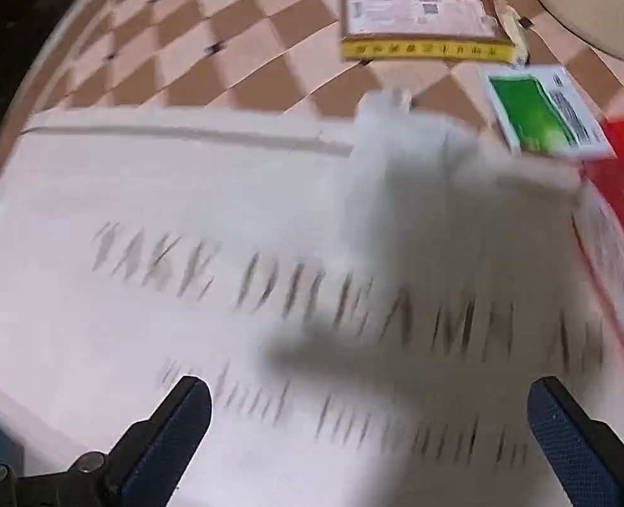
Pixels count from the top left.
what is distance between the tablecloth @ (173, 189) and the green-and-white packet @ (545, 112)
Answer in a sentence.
Going straight from the tablecloth @ (173, 189) to the green-and-white packet @ (545, 112) covers 277 mm.
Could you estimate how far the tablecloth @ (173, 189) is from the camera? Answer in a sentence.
Seen from the camera, the tablecloth @ (173, 189) lies at a depth of 264 mm.
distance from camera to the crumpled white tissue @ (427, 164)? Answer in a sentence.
From where the picture was taken, the crumpled white tissue @ (427, 164) is about 239 mm away.
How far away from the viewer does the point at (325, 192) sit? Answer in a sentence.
The z-distance from the camera to the point at (325, 192) is 243 mm.
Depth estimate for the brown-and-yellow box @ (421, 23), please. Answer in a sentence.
In this image, the depth of the brown-and-yellow box @ (421, 23) is roughly 283 mm.
